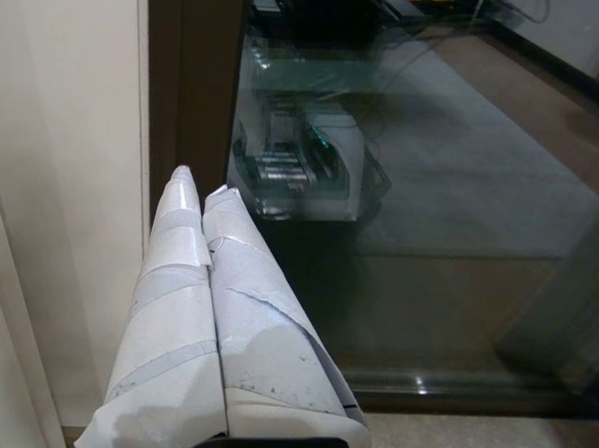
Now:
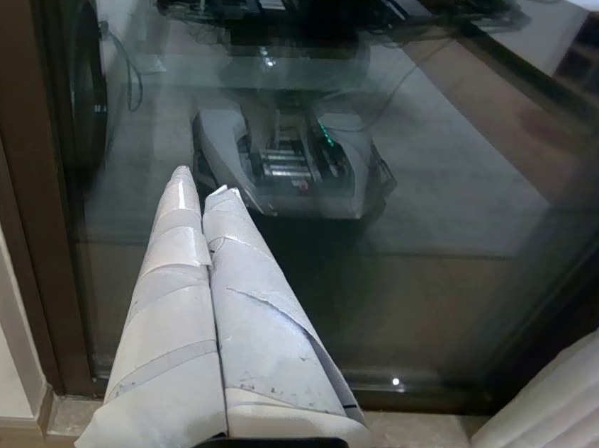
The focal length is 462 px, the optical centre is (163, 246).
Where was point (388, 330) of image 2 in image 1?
[494, 331]
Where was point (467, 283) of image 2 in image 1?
[582, 284]
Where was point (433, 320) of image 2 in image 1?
[540, 320]
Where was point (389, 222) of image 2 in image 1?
[521, 227]
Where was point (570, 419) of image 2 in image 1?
out of view
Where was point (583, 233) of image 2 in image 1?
out of view
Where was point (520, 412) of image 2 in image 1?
out of view
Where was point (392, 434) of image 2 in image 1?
[493, 432]
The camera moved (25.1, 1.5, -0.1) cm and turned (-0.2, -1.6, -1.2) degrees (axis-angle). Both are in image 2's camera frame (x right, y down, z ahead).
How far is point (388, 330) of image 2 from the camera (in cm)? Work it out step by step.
In image 1: (494, 331)
Lens distortion: small
With the camera's turn undone = (494, 331) rotated by (0.2, 1.6, 1.2) degrees = (512, 338)
Shift in x = 512 - 388 = 124 px
Pixels from centre = 512 - 163 = 349 px
Depth = (focal length * move right - pixels from centre * move ahead) / shift = (462 * 25.1 - 349 * (-0.1)) / 124 = (11596.2 - (-34.9)) / 124 = 11631.1 / 124 = 93.8 cm
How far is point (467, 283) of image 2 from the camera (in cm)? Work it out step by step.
In image 1: (582, 284)
Lens distortion: small
With the camera's turn undone = (582, 284) rotated by (0.2, 1.6, 1.2) degrees = (605, 292)
Shift in x = 605 - 467 = 138 px
Pixels from centre = 605 - 163 = 442 px
Depth = (focal length * move right - pixels from centre * move ahead) / shift = (462 * 25.1 - 442 * (-0.1)) / 138 = (11596.2 - (-44.2)) / 138 = 11640.4 / 138 = 84.4 cm
